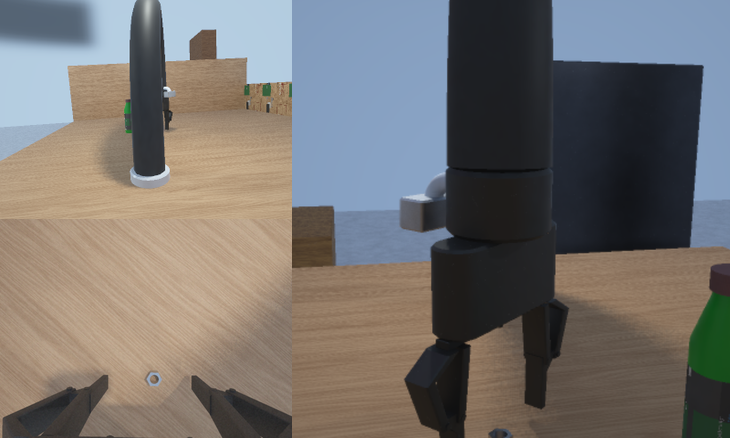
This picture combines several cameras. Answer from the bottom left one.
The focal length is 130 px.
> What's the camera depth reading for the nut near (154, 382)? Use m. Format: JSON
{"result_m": 0.154}
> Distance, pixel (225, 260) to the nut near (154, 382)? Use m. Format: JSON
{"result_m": 0.179}
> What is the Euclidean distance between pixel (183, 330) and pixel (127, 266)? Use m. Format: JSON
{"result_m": 0.110}
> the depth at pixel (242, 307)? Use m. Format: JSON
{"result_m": 0.159}
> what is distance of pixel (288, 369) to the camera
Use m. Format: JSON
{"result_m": 0.157}
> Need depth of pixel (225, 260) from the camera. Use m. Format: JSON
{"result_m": 0.160}
